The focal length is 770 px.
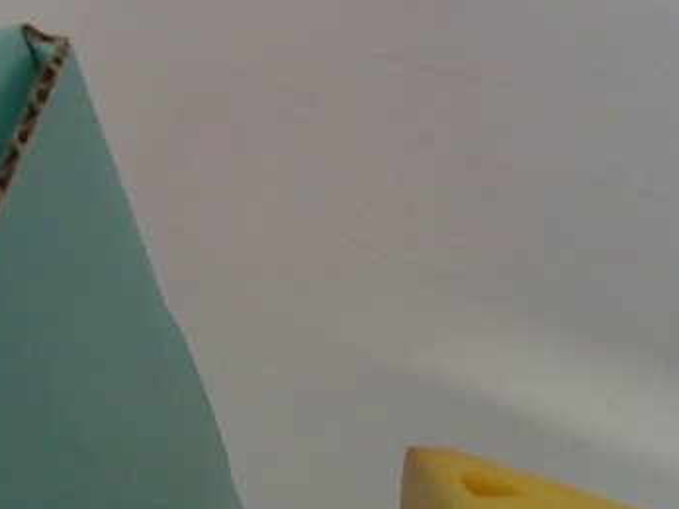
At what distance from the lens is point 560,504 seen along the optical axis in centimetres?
8.0

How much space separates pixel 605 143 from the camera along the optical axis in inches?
9.16

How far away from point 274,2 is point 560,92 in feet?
0.35

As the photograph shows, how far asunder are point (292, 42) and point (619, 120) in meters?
0.11

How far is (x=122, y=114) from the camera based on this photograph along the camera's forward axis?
273mm

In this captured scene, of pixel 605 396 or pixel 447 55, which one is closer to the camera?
pixel 605 396

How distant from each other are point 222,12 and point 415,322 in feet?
0.44

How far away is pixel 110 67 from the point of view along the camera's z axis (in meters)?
0.28

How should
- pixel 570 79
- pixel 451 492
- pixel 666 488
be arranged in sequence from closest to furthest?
1. pixel 451 492
2. pixel 666 488
3. pixel 570 79

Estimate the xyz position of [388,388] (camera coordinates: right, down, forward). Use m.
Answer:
(0.014, 0.038, 0.227)

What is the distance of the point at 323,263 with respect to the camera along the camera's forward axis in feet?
0.79

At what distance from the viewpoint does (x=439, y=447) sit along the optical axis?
0.22 metres

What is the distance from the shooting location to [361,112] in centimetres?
25.2

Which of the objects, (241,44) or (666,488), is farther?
(241,44)

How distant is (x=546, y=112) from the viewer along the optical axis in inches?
9.42

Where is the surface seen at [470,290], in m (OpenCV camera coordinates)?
(0.038, 0.010, 0.229)

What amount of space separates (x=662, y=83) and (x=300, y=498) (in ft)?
0.53

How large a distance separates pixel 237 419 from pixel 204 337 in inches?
1.09

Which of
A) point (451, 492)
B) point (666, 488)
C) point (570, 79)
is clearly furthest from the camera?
point (570, 79)

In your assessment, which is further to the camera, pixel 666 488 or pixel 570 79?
pixel 570 79

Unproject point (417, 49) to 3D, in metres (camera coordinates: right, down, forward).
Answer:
(0.026, -0.069, 0.254)

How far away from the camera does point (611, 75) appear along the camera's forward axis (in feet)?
0.78

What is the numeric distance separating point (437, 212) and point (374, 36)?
0.222 ft
